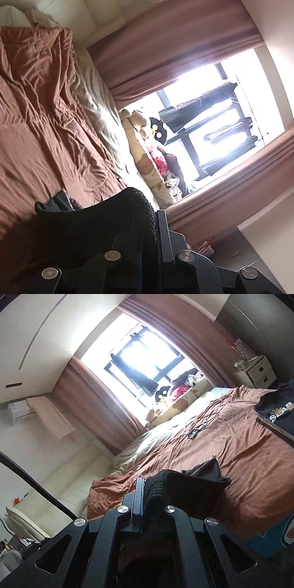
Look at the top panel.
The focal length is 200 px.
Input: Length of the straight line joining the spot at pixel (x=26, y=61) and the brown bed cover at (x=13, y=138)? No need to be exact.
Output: My estimate is 33 cm.
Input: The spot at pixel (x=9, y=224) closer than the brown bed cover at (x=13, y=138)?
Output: yes
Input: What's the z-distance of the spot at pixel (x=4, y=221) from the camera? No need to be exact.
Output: Its depth is about 29 cm.
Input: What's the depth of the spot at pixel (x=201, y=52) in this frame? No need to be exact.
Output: It's about 179 cm away.
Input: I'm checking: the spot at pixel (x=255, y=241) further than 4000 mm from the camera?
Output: no
